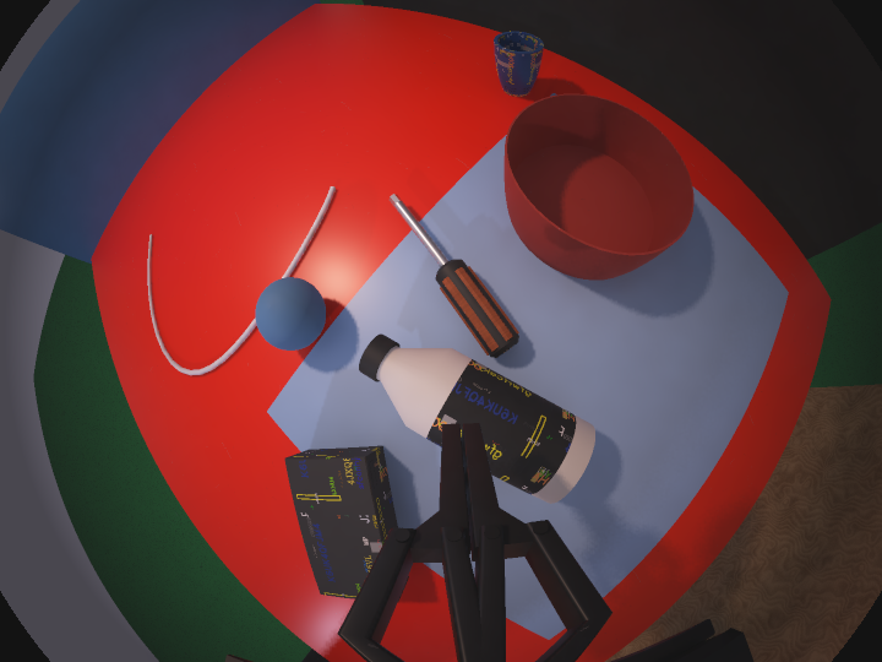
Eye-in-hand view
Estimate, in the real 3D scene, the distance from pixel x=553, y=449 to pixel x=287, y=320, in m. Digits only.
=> 0.187
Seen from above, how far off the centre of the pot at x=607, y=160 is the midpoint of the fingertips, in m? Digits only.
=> 0.191
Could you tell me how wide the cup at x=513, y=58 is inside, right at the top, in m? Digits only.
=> 0.040
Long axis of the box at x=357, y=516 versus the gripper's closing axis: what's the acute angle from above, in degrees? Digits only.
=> 82
